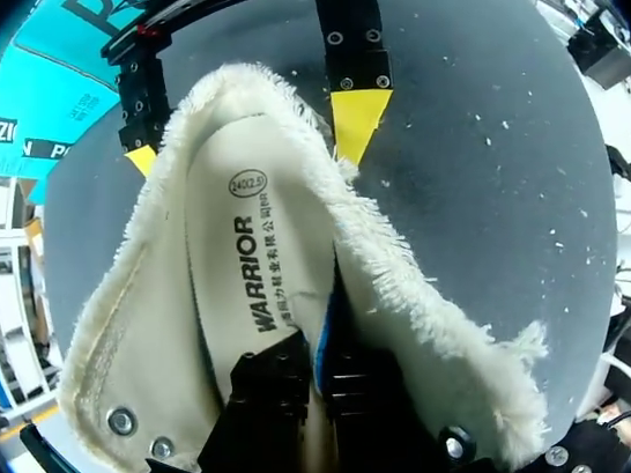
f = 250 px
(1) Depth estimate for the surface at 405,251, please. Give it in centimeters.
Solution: 10.5 centimeters.
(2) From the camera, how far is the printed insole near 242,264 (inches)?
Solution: 3.7 inches.
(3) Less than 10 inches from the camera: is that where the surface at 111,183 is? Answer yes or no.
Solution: Yes.
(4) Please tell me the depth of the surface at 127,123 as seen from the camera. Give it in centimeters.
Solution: 9.0 centimeters.
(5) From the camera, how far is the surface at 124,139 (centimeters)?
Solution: 9.5 centimeters.
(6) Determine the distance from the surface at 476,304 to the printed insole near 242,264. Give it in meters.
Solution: 0.116 meters.
